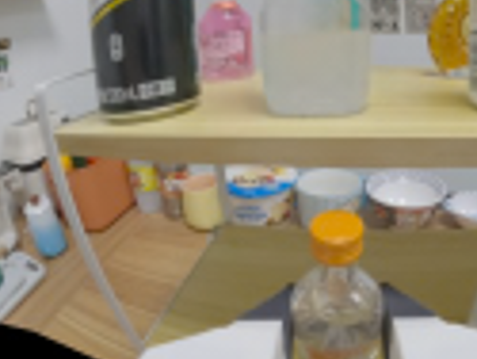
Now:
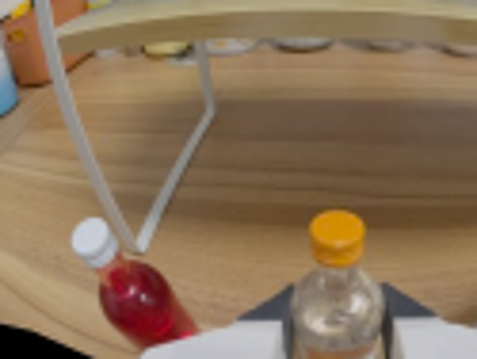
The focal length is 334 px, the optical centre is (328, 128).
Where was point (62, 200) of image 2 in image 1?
out of view
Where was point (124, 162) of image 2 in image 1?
hidden
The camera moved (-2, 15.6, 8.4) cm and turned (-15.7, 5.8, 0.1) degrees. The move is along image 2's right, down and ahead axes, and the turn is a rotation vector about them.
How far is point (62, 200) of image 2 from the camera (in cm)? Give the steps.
Match in image 1: out of view, so can't triangulate
Depth ≈ 22.9 cm
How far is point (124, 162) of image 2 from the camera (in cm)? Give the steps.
Match in image 1: hidden, so can't triangulate
Depth ≈ 28.3 cm
